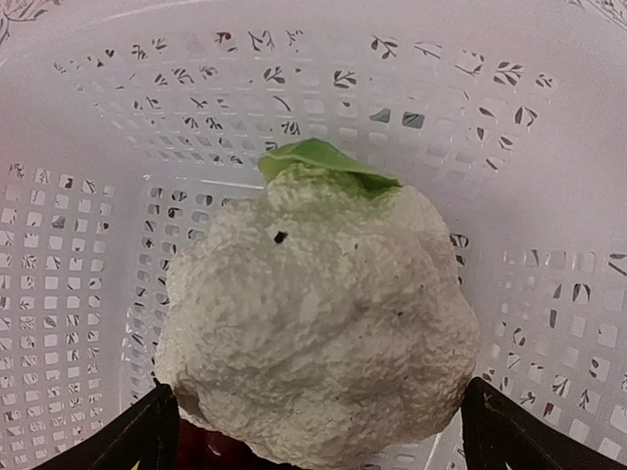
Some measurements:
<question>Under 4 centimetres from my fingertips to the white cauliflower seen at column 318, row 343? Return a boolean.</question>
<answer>true</answer>
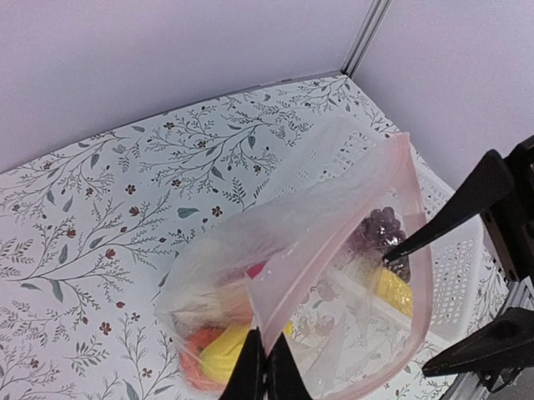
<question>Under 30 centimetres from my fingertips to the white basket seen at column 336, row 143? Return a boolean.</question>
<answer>false</answer>
